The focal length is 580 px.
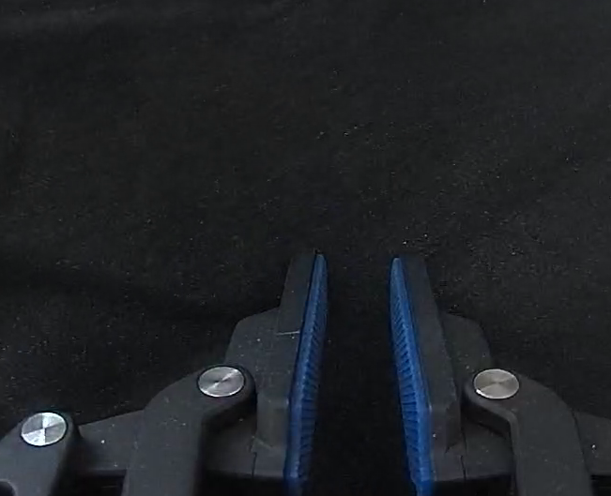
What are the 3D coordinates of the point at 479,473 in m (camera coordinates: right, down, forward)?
(0.021, 0.030, 0.069)

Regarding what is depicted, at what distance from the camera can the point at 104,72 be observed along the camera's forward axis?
0.132m

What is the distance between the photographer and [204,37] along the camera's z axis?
136 mm

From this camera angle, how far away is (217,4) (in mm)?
139

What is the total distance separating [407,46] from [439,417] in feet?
0.316

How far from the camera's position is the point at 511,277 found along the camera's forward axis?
12.0 cm

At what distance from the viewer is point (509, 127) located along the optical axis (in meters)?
0.131

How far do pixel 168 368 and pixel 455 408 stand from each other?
0.060m

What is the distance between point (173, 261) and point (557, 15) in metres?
0.121

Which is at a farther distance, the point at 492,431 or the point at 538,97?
the point at 538,97

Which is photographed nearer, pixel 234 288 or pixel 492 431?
pixel 492 431

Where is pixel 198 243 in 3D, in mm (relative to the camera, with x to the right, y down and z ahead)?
(-22, -1, 121)

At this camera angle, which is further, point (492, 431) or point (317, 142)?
point (317, 142)

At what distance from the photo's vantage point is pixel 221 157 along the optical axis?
12.8 cm

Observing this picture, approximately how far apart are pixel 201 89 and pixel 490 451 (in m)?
0.101

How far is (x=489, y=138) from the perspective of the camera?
5.12 inches

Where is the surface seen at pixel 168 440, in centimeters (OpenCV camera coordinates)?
(-1.8, 2.5, 7.1)

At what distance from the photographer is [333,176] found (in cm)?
12.7

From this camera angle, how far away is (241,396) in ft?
0.260

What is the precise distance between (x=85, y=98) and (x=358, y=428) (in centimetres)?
9.6
